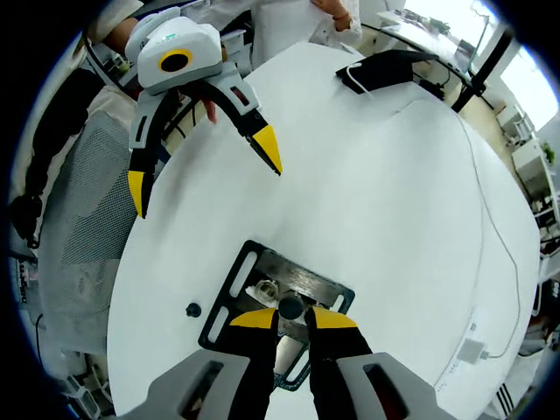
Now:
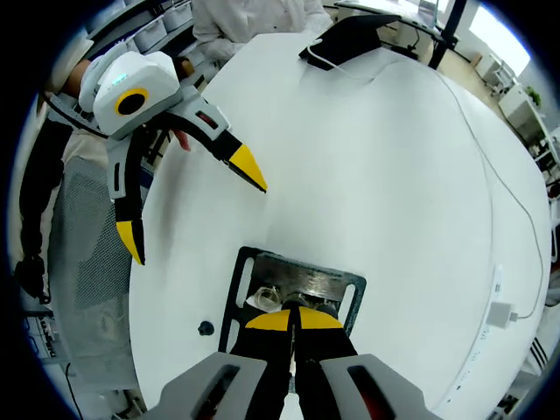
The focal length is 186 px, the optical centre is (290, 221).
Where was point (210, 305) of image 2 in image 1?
[201, 289]
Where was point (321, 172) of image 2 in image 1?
[334, 187]
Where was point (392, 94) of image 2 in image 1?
[413, 128]
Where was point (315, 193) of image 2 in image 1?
[325, 205]
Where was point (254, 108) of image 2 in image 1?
[283, 112]
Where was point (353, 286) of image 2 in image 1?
[342, 297]
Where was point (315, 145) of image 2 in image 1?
[334, 161]
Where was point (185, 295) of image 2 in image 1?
[179, 274]
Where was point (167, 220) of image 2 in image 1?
[177, 197]
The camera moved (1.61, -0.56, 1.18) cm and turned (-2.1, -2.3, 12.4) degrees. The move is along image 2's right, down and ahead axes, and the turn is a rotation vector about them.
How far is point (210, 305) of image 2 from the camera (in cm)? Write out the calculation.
Same point in image 1: (201, 289)
Lens distortion: too large to triangulate
Estimated depth ≈ 18.5 cm
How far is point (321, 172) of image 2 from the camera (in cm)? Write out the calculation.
Same point in image 1: (334, 187)
Lens distortion: small
Corrected for the turn = (334, 187) rotated by (2.1, 2.3, -12.4) degrees = (333, 170)
Parallax in x = 333 − 321 = 12 px
Pixels from centre = 333 − 290 = 43 px
Depth = (focal length × move right − pixels from centre × move ahead) / parallax = (186 × 1.61 − 43 × 1.18) / 12 = (299.46 − 50.74) / 12 = 248.72 / 12 = 20.7 cm
